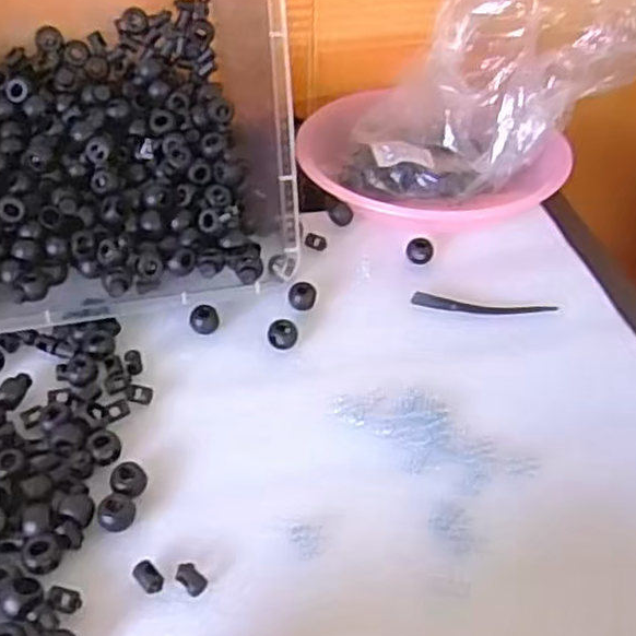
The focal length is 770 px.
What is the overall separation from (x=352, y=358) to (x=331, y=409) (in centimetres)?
3.9

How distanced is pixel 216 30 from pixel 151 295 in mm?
193

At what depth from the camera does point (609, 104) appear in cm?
73.5

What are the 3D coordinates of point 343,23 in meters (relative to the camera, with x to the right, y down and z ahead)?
(0.020, -0.230, 0.594)

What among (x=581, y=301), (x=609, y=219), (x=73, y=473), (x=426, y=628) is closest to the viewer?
(x=426, y=628)

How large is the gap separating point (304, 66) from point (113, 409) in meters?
0.331

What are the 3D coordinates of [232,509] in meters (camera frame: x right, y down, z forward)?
(-0.042, 0.094, 0.376)

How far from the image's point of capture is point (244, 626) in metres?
0.337

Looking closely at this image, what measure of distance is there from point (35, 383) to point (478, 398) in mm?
247

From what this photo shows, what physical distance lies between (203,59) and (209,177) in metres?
0.095

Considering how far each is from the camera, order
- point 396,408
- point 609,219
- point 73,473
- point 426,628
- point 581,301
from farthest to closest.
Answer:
point 609,219
point 581,301
point 396,408
point 73,473
point 426,628

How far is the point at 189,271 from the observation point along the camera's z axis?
0.459 meters

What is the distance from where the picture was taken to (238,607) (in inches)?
13.51

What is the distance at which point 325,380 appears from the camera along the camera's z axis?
0.435m

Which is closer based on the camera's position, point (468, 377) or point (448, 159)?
point (468, 377)

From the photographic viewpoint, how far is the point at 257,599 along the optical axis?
1.132ft

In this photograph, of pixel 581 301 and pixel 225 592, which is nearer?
pixel 225 592

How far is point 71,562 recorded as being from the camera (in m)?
0.353

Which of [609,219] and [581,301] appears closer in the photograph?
[581,301]

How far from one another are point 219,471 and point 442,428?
120 mm

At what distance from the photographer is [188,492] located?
382mm

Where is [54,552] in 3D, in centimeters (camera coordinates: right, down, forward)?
(-12.0, 10.7, 34.9)

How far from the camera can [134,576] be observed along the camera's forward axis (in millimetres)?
346
